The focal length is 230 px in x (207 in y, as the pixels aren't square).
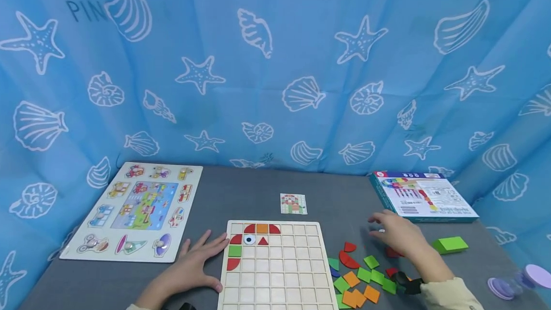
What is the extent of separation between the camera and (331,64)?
477 mm

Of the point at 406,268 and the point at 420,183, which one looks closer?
the point at 406,268

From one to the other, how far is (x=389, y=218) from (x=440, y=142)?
1.054ft

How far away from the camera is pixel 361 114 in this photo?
56.5cm

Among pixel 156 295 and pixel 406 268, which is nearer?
pixel 156 295

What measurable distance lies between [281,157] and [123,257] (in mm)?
458

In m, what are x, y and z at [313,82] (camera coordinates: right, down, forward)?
(0.083, -0.177, 0.508)

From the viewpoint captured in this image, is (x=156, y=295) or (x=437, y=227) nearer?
(x=156, y=295)

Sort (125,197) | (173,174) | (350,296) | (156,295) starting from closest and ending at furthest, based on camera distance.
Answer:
1. (156,295)
2. (350,296)
3. (125,197)
4. (173,174)

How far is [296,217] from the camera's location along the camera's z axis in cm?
57.8

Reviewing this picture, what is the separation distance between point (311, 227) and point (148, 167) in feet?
1.619

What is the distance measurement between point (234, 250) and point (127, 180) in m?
0.372

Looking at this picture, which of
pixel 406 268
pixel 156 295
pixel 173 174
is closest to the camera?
pixel 156 295

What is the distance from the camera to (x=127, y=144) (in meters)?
0.640

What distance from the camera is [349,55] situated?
457 mm

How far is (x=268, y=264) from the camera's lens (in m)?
0.478

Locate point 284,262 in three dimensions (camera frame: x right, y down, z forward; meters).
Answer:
(0.019, 0.254, 0.482)

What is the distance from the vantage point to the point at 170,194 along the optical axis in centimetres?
59.2

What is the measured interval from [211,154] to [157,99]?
219mm

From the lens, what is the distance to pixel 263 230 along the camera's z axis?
535 mm

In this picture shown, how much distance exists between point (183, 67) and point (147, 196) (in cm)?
36.9

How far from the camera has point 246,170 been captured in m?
0.706

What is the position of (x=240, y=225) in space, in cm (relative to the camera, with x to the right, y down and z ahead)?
(-8.4, 18.6, 53.9)
